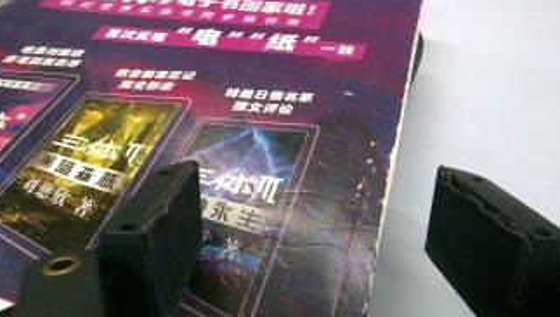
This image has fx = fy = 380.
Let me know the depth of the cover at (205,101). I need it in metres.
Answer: 0.147 m
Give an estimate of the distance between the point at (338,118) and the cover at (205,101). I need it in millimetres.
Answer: 52 mm
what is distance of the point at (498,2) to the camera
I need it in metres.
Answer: 0.255 m
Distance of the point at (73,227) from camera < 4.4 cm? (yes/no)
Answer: No
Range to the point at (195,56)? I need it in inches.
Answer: 6.7 in
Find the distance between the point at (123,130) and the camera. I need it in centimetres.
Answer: 13.5 cm
